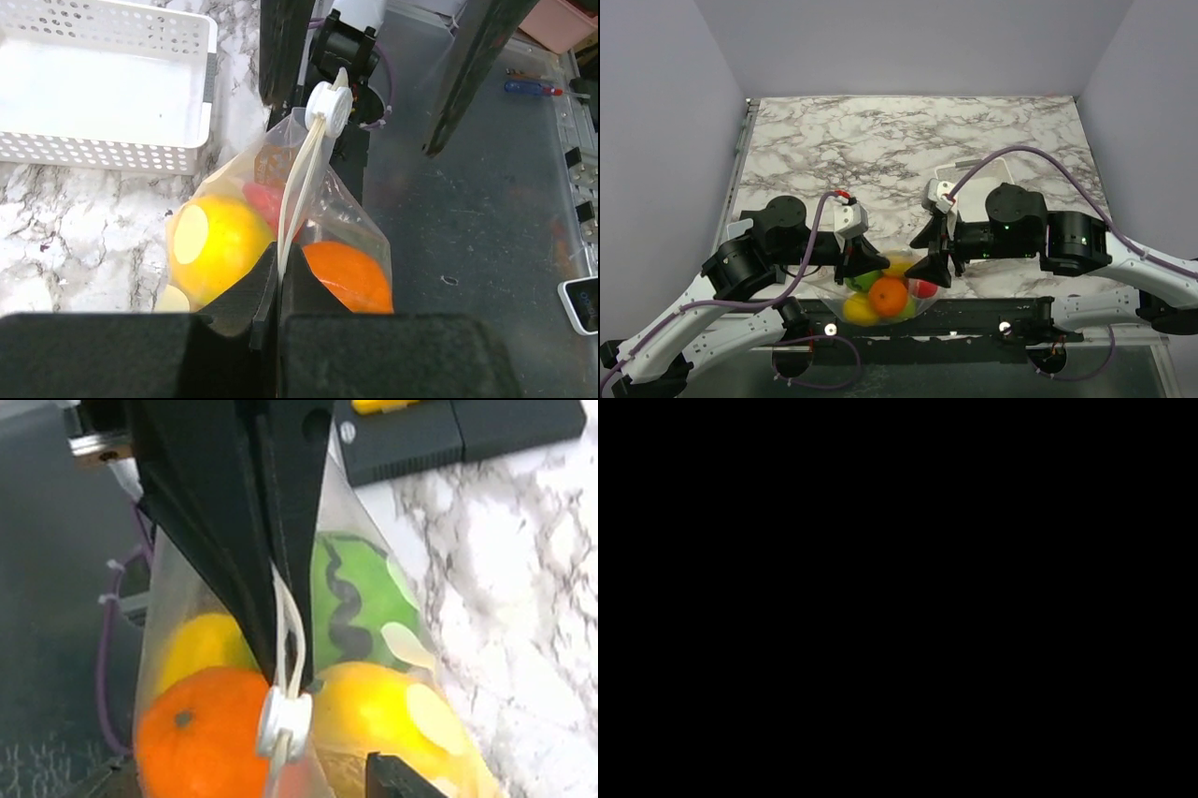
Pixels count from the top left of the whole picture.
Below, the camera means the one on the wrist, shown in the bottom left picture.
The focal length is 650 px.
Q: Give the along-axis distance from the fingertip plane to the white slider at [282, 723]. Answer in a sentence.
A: Looking down the gripper's axis, the fingertips are behind the white slider at [282, 723] by 1.2 inches.
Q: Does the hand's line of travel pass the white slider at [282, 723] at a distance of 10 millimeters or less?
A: nope
